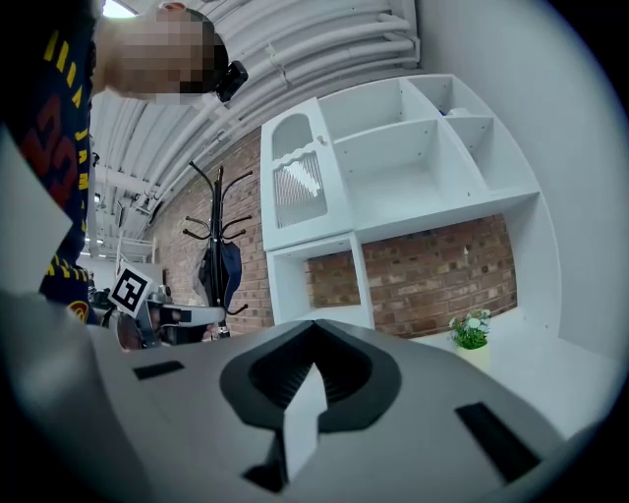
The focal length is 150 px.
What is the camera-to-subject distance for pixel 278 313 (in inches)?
17.65

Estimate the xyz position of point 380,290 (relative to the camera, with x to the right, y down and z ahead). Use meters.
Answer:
(0.297, 0.186, 0.630)

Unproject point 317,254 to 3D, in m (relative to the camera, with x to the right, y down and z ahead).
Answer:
(0.011, 0.023, 0.610)

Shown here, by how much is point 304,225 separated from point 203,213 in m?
1.348

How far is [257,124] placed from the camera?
1.100m

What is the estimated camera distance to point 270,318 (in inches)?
32.37

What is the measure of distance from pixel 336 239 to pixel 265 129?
64.8 cm

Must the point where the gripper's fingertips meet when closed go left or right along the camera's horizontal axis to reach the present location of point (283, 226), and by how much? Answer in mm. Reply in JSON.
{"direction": "left", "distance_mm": 94}

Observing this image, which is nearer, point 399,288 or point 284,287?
point 284,287

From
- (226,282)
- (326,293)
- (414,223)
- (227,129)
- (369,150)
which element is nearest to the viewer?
(414,223)

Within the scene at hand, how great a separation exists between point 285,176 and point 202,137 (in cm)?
138.0

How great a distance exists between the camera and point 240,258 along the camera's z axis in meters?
0.589

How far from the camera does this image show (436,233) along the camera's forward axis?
0.562 meters

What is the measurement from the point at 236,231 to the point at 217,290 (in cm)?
60.4

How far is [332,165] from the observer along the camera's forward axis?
0.419m

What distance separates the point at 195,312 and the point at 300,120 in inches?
28.92

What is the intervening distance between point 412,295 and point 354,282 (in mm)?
270

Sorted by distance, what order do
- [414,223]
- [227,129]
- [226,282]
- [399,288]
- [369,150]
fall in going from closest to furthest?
[414,223], [369,150], [226,282], [399,288], [227,129]

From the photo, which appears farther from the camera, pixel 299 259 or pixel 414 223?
pixel 299 259

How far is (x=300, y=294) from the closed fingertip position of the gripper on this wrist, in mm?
506

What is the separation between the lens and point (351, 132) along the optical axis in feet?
2.202

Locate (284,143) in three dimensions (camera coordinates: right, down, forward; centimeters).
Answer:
(-12.3, -42.4, 51.8)

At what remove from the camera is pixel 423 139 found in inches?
16.34

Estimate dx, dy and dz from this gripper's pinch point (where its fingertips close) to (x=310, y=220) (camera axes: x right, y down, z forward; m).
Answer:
(-0.008, -0.137, 0.321)

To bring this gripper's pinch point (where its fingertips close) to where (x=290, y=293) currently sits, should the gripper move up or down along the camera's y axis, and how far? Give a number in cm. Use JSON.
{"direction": "down", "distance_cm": 10.8}

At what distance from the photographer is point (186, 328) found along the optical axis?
0.185m
